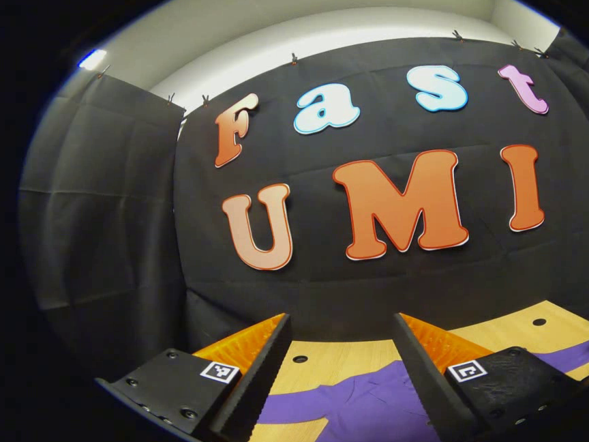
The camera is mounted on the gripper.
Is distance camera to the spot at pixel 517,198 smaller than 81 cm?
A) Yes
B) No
A)
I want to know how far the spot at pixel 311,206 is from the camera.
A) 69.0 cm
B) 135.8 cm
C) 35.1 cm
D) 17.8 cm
A)
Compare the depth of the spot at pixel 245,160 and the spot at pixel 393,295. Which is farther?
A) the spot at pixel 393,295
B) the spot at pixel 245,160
B)
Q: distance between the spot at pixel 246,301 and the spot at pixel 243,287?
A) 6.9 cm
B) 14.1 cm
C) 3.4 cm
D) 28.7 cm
A)
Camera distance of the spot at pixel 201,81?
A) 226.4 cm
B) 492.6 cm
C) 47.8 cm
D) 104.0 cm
D)
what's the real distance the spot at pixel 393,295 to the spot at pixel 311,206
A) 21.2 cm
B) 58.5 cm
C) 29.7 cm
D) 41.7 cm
D)
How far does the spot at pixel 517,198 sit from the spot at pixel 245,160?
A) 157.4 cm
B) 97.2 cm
B)
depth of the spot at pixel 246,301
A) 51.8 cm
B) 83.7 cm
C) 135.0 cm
B)
